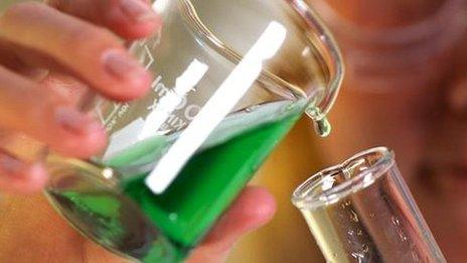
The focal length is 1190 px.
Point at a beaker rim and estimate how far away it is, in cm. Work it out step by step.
Position in the image: (345, 186)
Edge pixels: (293, 203), (394, 154)
Apparent size = √((394 - 293)² + (203 - 154)²) = 112 px
True size ≈ 3.0 cm
Depth = focal length · true size / apparent size = 1190 · 3.0 / 112 = 31.9 cm
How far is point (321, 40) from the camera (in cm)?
29.9
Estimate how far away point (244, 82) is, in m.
0.289
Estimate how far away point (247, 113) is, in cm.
29.2
